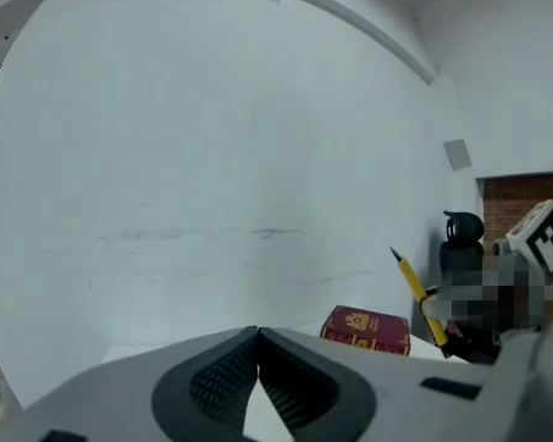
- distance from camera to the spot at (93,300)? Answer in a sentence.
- The distance between the lens and the spot at (93,300) is 30.0 centimeters.
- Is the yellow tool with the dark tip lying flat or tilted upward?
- It is tilted upward, with its dark tip pointing up.
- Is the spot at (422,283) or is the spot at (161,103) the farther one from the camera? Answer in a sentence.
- Ranking the spot at (422,283) and the spot at (161,103) by depth, the farther comes out as the spot at (422,283).
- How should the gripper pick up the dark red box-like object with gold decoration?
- Grip it gently by opposite sides.
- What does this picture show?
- A gripper with dark ribbed fingers faces a white wall, with a dark red, gold-decorated object on a white surface and, to the right, a yellow tool with a dark pointed tip near another device.
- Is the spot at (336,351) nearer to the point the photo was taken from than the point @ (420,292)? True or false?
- True.
